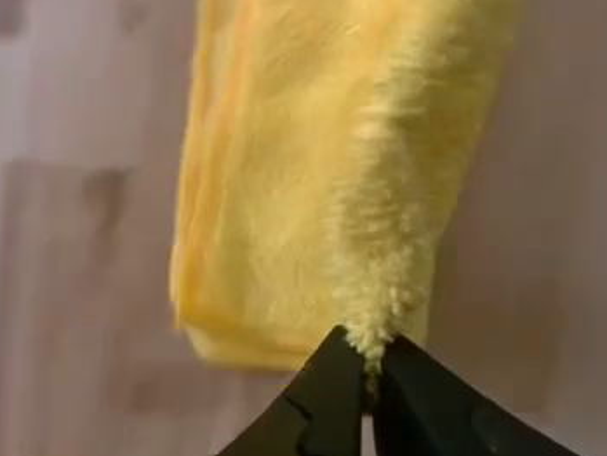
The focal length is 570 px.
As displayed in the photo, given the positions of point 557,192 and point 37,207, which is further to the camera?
point 37,207

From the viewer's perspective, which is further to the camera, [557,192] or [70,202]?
[70,202]

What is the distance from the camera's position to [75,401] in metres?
0.184

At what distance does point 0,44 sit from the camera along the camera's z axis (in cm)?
19.5

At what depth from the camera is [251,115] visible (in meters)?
0.168

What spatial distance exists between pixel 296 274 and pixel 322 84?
0.055 meters

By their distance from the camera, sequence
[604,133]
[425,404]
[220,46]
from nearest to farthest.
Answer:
[425,404] < [604,133] < [220,46]

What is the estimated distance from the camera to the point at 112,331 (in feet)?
0.601

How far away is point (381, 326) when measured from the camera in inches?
3.88

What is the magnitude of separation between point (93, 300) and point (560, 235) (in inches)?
5.75

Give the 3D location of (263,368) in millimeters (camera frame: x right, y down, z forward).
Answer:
(-12, 43, 172)

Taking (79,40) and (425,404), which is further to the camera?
(79,40)

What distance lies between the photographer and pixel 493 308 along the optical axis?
16.0 cm

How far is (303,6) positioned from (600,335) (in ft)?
0.416

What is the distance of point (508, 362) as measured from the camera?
158mm

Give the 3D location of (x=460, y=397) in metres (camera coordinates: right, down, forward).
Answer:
(0.021, 0.023, 0.073)

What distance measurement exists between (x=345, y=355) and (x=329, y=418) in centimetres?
2.2

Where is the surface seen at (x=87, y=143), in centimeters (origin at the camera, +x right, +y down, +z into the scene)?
(-7.0, -2.7, 18.8)

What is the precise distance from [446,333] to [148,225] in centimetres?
9.9

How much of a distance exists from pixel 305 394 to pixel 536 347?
0.108 metres

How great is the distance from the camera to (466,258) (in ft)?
0.532

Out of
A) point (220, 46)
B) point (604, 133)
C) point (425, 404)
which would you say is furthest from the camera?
point (220, 46)

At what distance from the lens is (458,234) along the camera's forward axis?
0.536 ft
